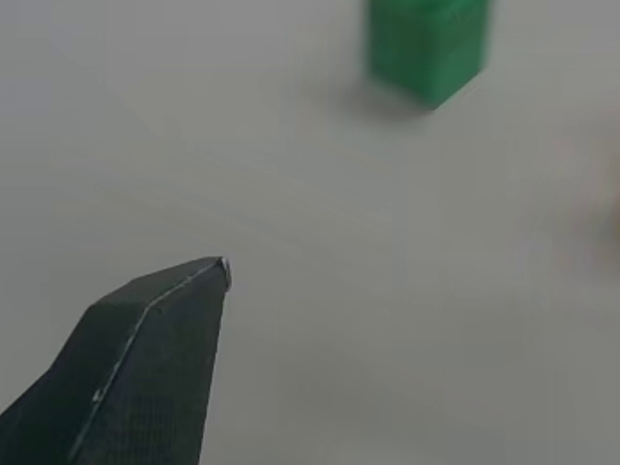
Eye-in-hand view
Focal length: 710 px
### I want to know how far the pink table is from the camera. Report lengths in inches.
Pink table not found.

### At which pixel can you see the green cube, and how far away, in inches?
(428, 22), 7.5 inches

